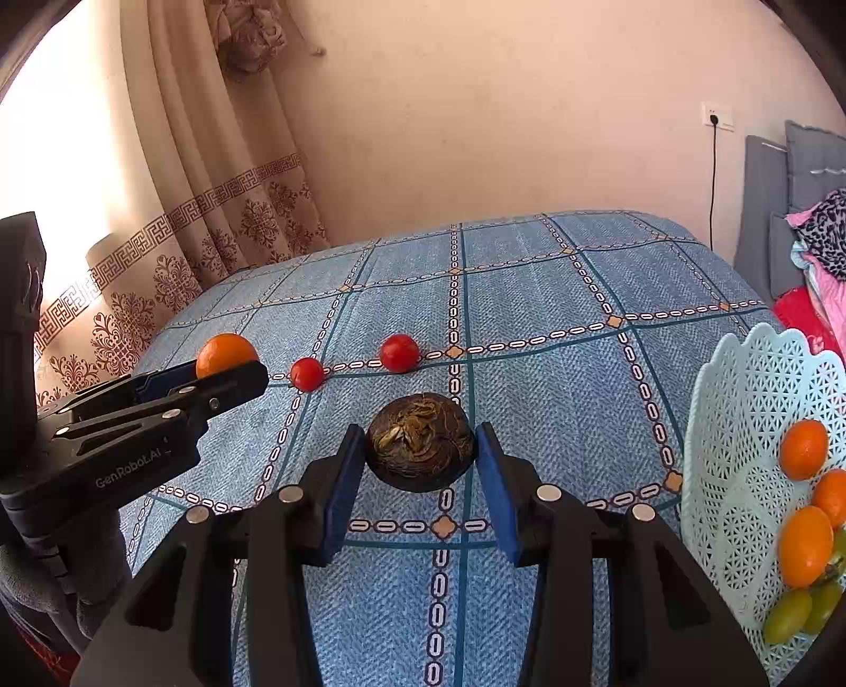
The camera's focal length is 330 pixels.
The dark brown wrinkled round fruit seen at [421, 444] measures 1.5 in across.
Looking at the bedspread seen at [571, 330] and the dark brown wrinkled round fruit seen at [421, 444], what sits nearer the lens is the dark brown wrinkled round fruit.
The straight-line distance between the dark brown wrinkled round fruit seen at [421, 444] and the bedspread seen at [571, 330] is 6.7 in.
